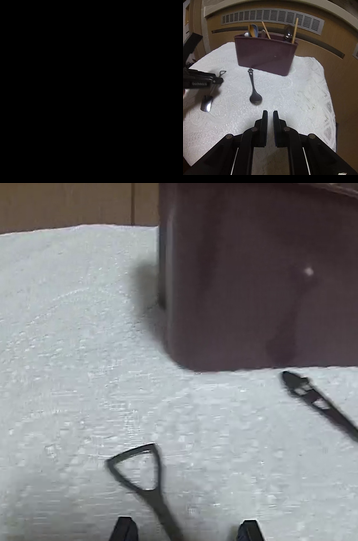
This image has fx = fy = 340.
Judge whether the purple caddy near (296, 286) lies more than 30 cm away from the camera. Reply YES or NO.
NO

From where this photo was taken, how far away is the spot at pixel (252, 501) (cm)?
From the lens, the spot at pixel (252, 501) is about 12.7 cm away.

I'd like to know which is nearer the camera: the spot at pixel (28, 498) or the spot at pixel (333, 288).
Between the spot at pixel (28, 498) and the spot at pixel (333, 288), the one more in the foreground is the spot at pixel (28, 498).

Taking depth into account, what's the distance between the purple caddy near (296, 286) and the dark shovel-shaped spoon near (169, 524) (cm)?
The distance separating the purple caddy near (296, 286) and the dark shovel-shaped spoon near (169, 524) is roughly 11.5 cm.

